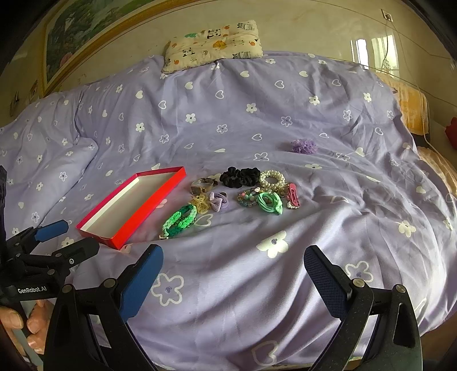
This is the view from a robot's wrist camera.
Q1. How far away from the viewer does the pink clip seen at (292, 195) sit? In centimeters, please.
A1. 30.6 centimeters

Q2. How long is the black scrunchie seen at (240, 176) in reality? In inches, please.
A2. 3.4 inches

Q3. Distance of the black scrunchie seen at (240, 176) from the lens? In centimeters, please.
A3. 38.9 centimeters

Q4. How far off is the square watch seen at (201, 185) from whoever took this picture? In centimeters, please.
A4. 41.5 centimeters

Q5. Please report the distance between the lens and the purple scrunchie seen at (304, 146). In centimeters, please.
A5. 44.6 centimeters

